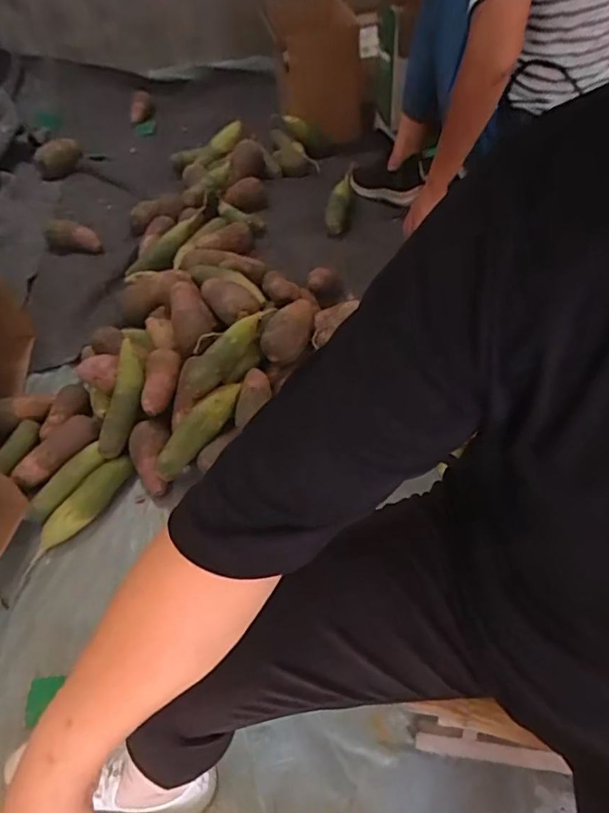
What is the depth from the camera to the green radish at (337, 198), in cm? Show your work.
Edges: (349, 167), (335, 237)
True span across the view: about 18.4 cm
Apparent span = sqrt((349 - 335)^2 + (237 - 167)^2) = 71 px
Focal length: about 530 px
Distance from the camera = focal length * true span / apparent span = 530 * 18.4 / 71 = 137.4 cm
